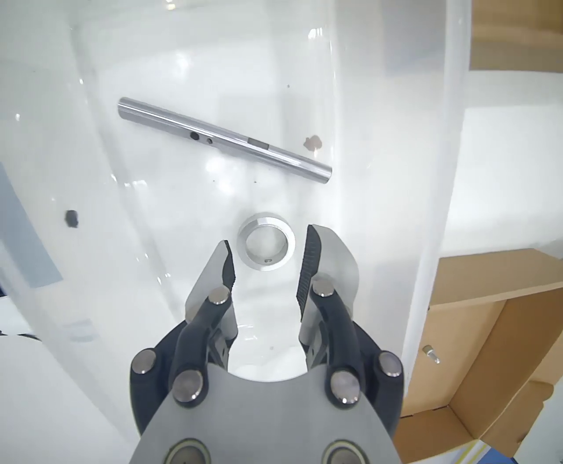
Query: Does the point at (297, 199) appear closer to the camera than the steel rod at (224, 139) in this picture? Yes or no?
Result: No.
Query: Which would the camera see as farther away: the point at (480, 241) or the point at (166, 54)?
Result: The point at (480, 241).
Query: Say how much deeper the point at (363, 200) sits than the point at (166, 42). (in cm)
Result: 6.1 cm.
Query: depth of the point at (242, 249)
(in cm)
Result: 19.2 cm.
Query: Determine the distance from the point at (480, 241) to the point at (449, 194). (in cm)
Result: 8.3 cm.
